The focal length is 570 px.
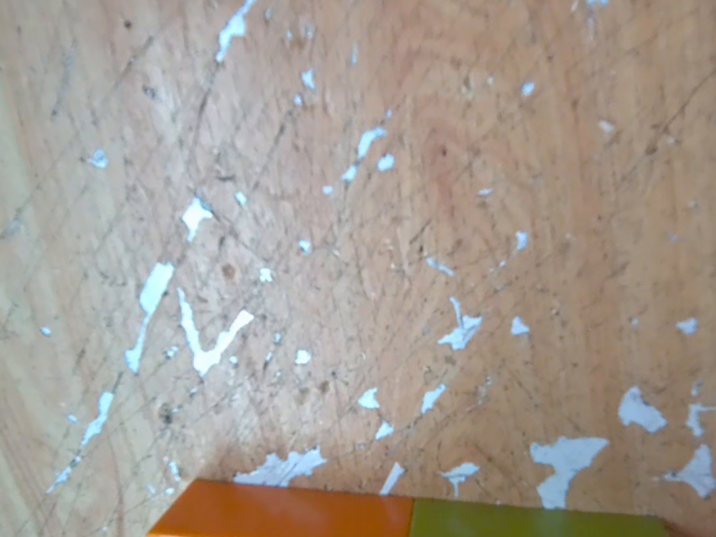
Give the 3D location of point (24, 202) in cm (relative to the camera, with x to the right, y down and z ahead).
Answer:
(-6.4, -1.1, 11.9)

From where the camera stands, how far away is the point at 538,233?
9.9cm

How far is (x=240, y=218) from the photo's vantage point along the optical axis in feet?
0.361

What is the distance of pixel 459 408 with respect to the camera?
106 mm

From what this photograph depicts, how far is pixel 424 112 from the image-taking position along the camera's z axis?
10.1 cm

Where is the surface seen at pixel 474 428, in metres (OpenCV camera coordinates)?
(0.023, 0.029, 0.106)

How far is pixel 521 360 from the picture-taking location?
0.336 ft

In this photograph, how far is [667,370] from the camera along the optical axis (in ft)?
0.319

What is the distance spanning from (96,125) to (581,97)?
0.087 metres

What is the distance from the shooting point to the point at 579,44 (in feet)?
0.310

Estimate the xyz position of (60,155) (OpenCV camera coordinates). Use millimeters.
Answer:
(-56, -19, 116)

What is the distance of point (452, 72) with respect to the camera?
0.099 meters

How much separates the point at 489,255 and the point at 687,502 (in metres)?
0.059

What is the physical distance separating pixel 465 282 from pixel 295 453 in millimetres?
48

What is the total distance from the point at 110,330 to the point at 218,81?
5.1 centimetres

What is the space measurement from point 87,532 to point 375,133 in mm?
104

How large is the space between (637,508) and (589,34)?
80 mm

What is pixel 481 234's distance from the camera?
10.1cm
